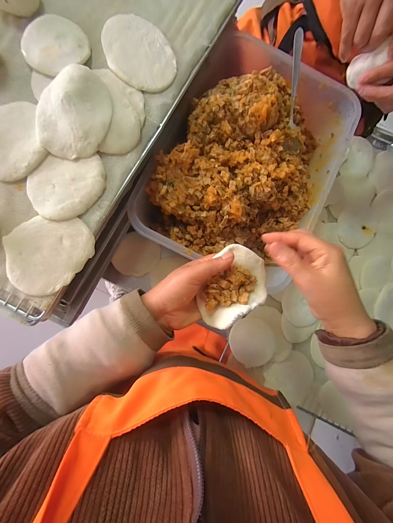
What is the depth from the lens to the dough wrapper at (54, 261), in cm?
27.4
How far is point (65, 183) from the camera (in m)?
0.280
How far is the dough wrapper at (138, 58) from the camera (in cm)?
31.7
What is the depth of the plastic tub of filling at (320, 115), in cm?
39.4
